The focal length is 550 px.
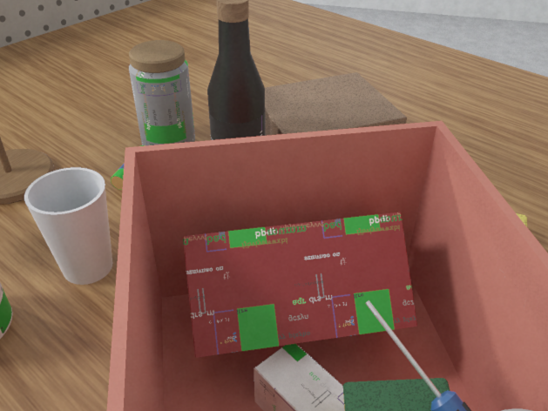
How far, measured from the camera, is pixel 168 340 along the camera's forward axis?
486 millimetres

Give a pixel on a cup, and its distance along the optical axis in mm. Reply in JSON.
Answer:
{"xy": [74, 228], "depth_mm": 486}

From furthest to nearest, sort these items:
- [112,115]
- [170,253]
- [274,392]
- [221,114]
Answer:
1. [112,115]
2. [221,114]
3. [170,253]
4. [274,392]

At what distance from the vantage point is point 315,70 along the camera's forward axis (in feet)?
3.02

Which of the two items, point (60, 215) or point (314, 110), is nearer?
point (60, 215)

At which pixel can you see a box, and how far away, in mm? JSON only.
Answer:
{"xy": [297, 283], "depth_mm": 414}

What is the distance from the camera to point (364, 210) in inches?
19.59

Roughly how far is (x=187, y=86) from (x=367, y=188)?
0.30 meters

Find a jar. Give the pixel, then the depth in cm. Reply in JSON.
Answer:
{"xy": [162, 92], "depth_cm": 65.4}

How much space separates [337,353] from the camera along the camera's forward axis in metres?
0.48

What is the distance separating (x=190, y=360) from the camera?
0.47m

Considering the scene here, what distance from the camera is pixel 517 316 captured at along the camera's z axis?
0.36 meters

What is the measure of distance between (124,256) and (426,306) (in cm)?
30.3

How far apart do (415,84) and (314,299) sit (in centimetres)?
57.4

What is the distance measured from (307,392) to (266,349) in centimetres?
9.1

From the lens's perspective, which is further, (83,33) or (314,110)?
(83,33)

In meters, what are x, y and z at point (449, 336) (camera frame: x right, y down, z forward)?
(0.151, 0.113, 0.468)

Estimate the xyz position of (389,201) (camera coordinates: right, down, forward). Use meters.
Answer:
(0.105, -0.004, 0.496)

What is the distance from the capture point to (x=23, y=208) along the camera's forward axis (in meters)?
0.63

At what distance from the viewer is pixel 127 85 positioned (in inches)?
34.26
